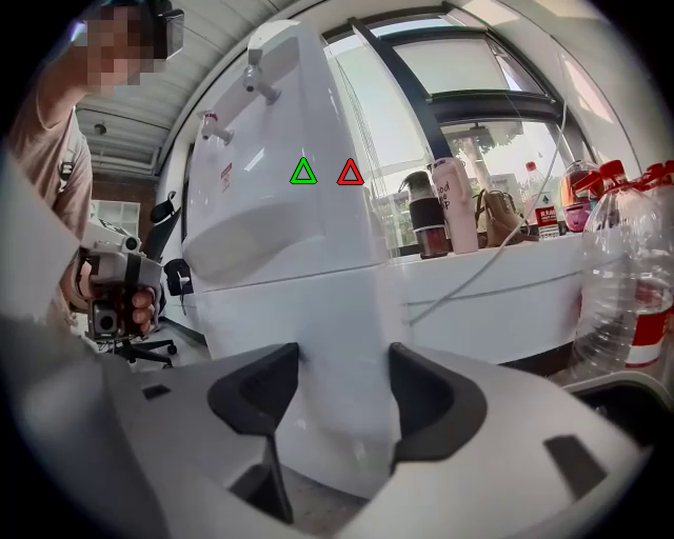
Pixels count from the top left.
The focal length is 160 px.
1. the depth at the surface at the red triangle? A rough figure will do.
10cm
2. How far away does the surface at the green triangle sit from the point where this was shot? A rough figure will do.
10cm
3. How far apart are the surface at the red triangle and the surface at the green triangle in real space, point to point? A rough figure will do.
3cm
